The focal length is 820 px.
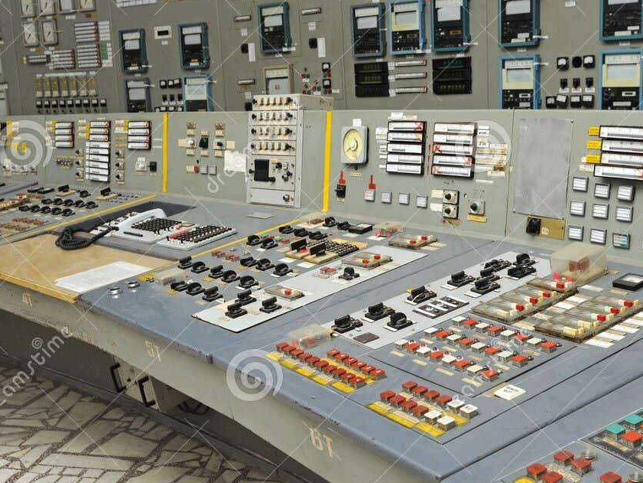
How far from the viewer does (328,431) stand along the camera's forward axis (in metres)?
1.81

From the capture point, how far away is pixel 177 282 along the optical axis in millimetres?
2898

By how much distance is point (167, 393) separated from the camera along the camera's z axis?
359cm

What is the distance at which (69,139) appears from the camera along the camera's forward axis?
490 centimetres

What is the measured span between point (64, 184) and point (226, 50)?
68.5 inches

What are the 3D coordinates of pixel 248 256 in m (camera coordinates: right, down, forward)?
(-0.27, 0.06, 3.04)

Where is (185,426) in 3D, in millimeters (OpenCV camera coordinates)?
(-635, 868, 3848)

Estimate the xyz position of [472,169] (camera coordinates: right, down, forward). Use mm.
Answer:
(539, -254, 2902)

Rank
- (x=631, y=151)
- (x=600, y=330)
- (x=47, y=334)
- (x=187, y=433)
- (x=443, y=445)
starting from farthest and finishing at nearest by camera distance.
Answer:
(x=47, y=334)
(x=187, y=433)
(x=631, y=151)
(x=600, y=330)
(x=443, y=445)

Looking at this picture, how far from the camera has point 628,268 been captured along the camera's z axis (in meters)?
2.40

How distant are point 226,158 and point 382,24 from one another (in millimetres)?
1774

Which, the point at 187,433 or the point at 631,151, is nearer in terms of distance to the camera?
the point at 631,151

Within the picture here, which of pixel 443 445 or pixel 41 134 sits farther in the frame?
pixel 41 134

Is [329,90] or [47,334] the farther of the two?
[329,90]

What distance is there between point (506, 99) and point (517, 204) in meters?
2.16

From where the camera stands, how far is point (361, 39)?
5.29m

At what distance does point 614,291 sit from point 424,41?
3082 millimetres

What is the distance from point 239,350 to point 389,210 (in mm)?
1168

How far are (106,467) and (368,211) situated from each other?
1.62m

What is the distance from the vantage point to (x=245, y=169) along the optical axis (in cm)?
385

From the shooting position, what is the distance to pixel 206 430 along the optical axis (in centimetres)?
372

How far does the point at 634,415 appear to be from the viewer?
1579 millimetres

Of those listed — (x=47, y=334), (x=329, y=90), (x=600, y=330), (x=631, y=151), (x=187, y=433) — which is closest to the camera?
(x=600, y=330)
